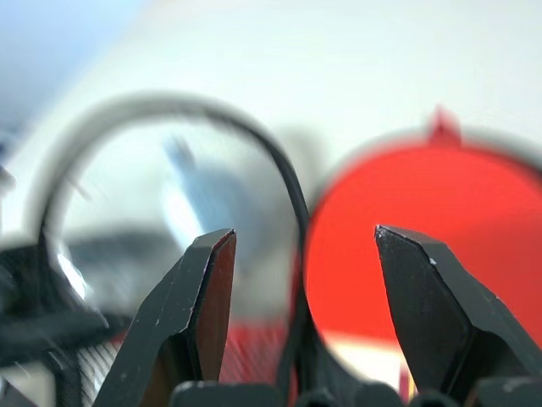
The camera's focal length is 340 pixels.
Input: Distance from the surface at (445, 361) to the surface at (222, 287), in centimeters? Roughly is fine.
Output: Approximately 5 centimeters.
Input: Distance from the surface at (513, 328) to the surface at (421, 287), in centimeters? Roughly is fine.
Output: Approximately 2 centimeters.
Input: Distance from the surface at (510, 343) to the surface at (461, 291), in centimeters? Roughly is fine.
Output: Approximately 1 centimeter.
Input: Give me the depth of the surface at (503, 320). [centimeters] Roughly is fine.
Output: Approximately 6 centimeters.
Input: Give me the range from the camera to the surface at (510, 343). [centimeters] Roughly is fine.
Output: Approximately 6 centimeters.
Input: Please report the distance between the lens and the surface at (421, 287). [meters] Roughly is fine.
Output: Approximately 0.08 meters.
